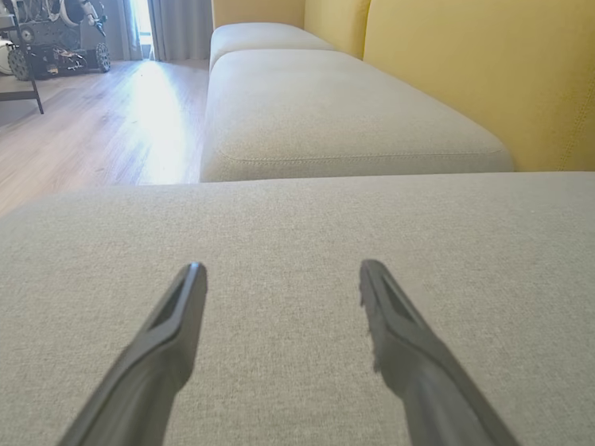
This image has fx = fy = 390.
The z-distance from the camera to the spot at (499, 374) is 23.0 centimeters.
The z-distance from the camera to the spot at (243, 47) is 172.7 centimeters.
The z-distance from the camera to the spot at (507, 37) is 78.7 centimeters.
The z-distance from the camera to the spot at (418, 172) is 68.9 centimeters.
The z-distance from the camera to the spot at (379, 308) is 9.0 centimeters.
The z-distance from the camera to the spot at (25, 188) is 125.2 centimeters.
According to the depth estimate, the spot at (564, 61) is 65.9 centimeters from the camera.
